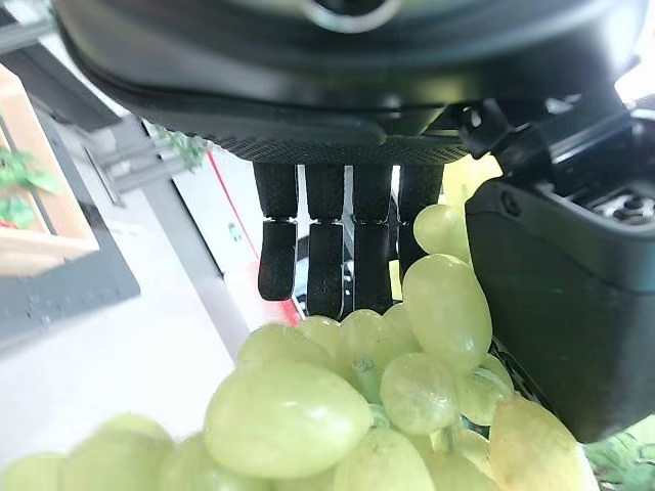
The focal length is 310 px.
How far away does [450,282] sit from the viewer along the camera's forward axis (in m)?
0.081

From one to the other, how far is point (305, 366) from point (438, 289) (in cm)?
3.9

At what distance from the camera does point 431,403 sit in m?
0.074

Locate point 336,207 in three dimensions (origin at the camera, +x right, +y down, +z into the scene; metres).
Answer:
(-0.004, -0.022, 0.143)

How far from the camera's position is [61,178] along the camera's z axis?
22.26 inches

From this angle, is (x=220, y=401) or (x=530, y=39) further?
(x=220, y=401)

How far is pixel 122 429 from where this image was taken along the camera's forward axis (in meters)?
0.071

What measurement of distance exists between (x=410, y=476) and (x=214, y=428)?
4.3cm

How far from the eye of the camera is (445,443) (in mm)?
75

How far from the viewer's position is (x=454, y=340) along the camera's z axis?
7.9 cm

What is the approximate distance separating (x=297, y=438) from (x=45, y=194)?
71.2 centimetres

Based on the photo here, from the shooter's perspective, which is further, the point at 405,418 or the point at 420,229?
the point at 420,229

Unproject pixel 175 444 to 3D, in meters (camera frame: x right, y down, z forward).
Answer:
(-0.038, 0.043, 0.071)

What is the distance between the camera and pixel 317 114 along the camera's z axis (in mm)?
56

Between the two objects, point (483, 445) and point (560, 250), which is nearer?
point (560, 250)

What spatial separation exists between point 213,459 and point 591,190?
0.087 meters

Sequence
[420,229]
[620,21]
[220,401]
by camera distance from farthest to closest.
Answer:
[420,229] → [220,401] → [620,21]

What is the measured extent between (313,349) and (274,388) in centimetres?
2.3

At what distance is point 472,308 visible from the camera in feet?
0.256

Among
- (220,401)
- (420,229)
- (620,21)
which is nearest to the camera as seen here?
(620,21)

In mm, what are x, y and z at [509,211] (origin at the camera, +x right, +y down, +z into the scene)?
(32, -9, 62)

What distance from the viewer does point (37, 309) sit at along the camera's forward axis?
19.51 inches

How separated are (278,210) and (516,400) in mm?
114
